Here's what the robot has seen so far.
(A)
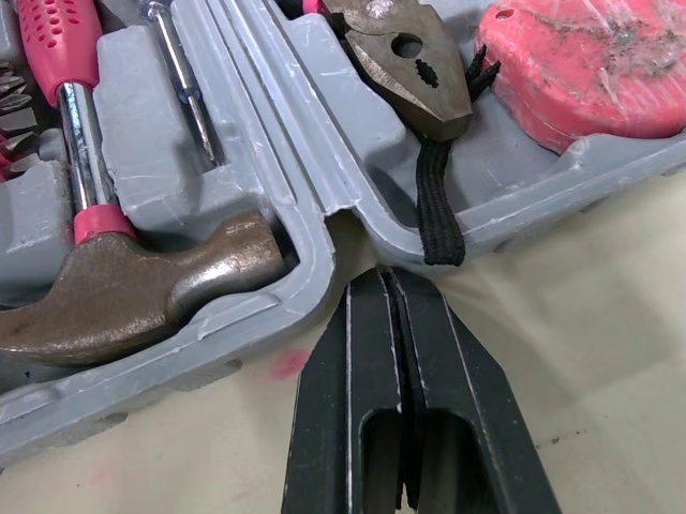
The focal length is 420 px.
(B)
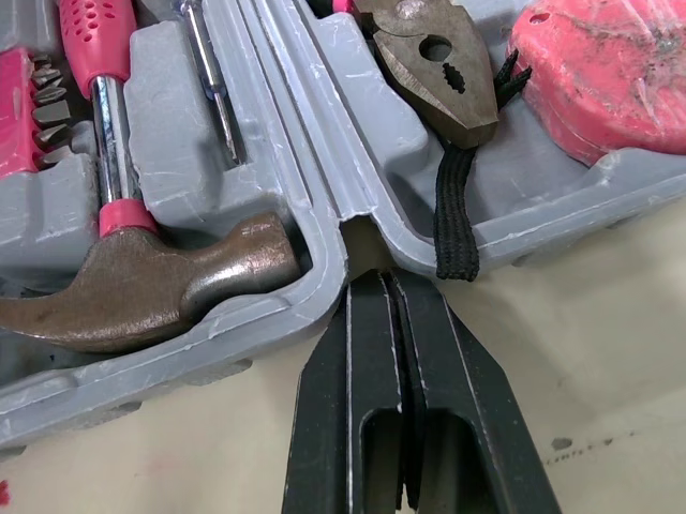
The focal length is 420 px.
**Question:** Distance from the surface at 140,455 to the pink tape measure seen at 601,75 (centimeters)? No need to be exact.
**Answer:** Around 14 centimetres.

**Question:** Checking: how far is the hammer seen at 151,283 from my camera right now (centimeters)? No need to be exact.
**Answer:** 9 centimetres from the camera.

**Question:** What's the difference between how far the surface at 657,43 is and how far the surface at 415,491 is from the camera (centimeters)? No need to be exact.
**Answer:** My estimate is 3 centimetres.

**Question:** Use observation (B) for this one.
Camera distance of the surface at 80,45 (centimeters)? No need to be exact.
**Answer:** About 12 centimetres.

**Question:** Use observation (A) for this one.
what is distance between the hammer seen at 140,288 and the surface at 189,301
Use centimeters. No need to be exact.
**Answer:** That's roughly 1 centimetre.

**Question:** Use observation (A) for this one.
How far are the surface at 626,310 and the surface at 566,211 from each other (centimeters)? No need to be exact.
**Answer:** Best guess: 3 centimetres.

